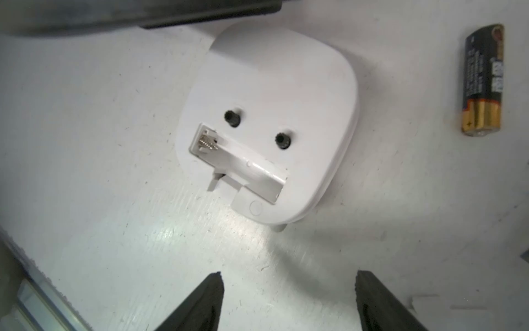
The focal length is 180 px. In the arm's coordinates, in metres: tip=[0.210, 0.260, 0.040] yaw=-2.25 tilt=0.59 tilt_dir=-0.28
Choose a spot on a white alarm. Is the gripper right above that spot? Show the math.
White alarm: at (274, 86)
Spot straight below the gripper: (289, 257)
Error right in the picture ≈ -0.001 m
Error up in the picture ≈ 0.092 m
Picture right, in the arm's axes = (cos(yaw), sin(yaw)) = (cos(-2.25), sin(-2.25)) = (-0.628, -0.778)
Picture up, in the arm's axes = (-sin(yaw), cos(yaw)) = (0.778, -0.628)
Move = error right × picture right + error up × picture up = -0.001 × (-0.628, -0.778) + 0.092 × (0.778, -0.628) = (0.072, -0.057) m
New position = tip + move = (0.210, 0.260) + (0.072, -0.057) = (0.282, 0.203) m
Distance to move = √(0.072² + (-0.057)²) = 0.092 m
Lined up (within 0.02 m)? 0.092 ≥ 0.02, so no
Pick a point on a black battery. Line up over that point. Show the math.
Black battery: at (484, 80)
Spot straight below the gripper: (289, 257)
Error right in the picture ≈ 0.101 m
Error up in the picture ≈ 0.096 m
Picture right, in the arm's axes = (cos(yaw), sin(yaw)) = (cos(-2.25), sin(-2.25)) = (-0.628, -0.778)
Picture up, in the arm's axes = (-sin(yaw), cos(yaw)) = (0.778, -0.628)
Move = error right × picture right + error up × picture up = 0.101 × (-0.628, -0.778) + 0.096 × (0.778, -0.628) = (0.011, -0.139) m
New position = tip + move = (0.210, 0.260) + (0.011, -0.139) = (0.221, 0.121) m
Distance to move = √(0.011² + (-0.139)²) = 0.139 m
Lined up before the move (within 0.02 m)? 0.139 ≥ 0.02, so no
